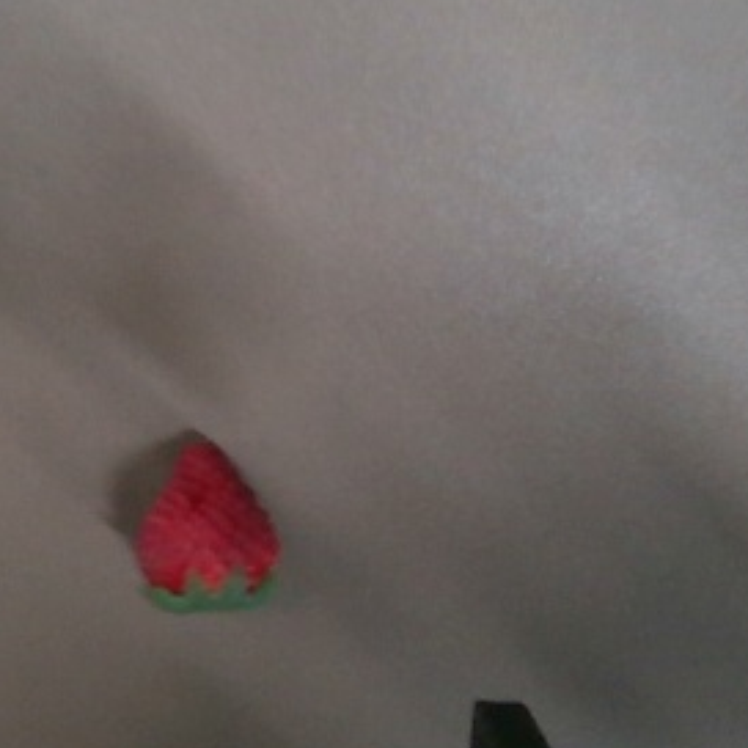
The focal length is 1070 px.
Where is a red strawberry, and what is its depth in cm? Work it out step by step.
Location: (207, 540)
Edges: (179, 608), (243, 480)
Apparent span = √((243 - 179)² + (608 - 480)²) = 143 px
True span ≈ 3.1 cm
Depth = focal length · true span / apparent span = 1070 · 3.1 / 143 = 23.2 cm
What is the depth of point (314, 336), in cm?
23.5
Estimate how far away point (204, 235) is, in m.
0.228
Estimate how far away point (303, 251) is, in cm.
22.9
